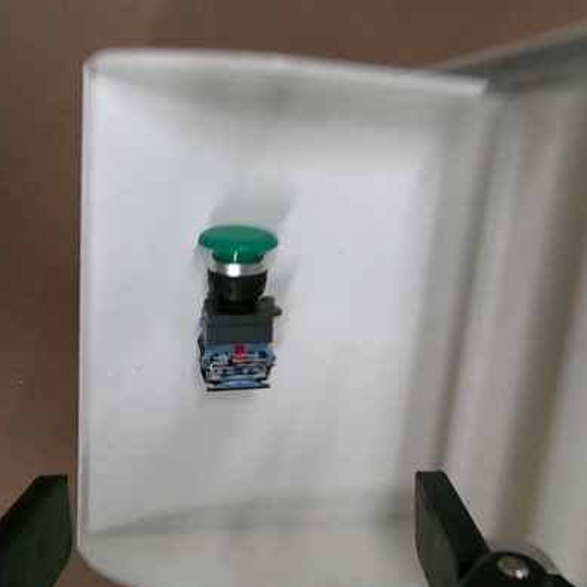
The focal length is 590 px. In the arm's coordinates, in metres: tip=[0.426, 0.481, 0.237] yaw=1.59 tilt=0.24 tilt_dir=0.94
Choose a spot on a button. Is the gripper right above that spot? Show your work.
Button: pixel (238, 285)
Going straight down, the gripper lands at: (206, 332)
Offset right in the image ≈ 0.017 m
Offset up in the image ≈ 0.021 m
Image right, in the arm's axes = (cos(yaw), sin(yaw)) = (cos(1.59), sin(1.59)) = (-0.019, 1.000)
Image up, in the arm's axes = (-sin(yaw), cos(yaw)) = (-1.000, -0.019)
Move = offset right × image right + offset up × image up = 0.017 × (-0.019, 1.000) + 0.021 × (-1.000, -0.019) = (-0.021, 0.017) m
Target = tip + move = (0.426, 0.481) + (-0.021, 0.017) = (0.405, 0.498) m
Distance to move = √((-0.021)² + 0.017²) = 0.027 m
Lined up (within 0.02 m)? 0.027 ≥ 0.02, so no
